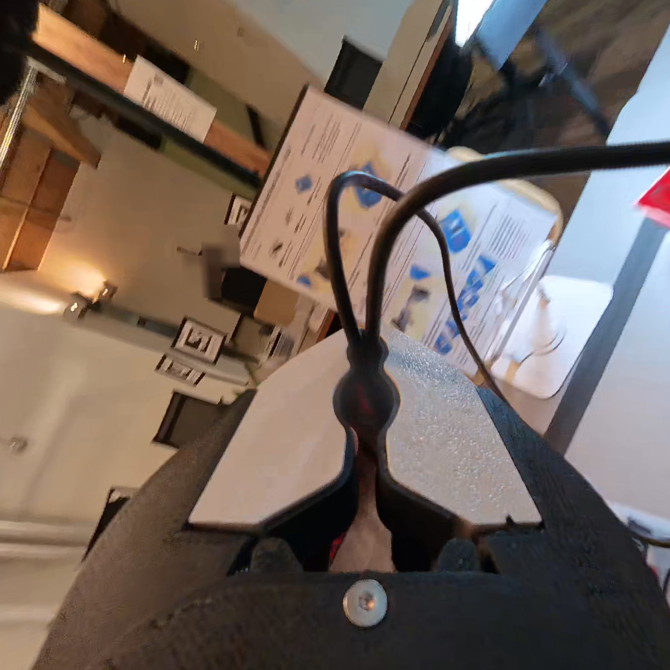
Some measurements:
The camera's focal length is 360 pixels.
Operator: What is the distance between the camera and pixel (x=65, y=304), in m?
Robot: about 4.688 metres
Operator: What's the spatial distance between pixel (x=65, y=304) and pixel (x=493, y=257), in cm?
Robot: about 534.6 centimetres
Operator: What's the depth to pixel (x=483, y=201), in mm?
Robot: about 562 millimetres
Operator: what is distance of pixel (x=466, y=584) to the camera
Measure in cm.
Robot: about 4.8 centimetres
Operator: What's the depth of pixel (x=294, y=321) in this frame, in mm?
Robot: about 2051 millimetres
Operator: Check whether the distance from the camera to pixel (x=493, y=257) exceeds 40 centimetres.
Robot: yes
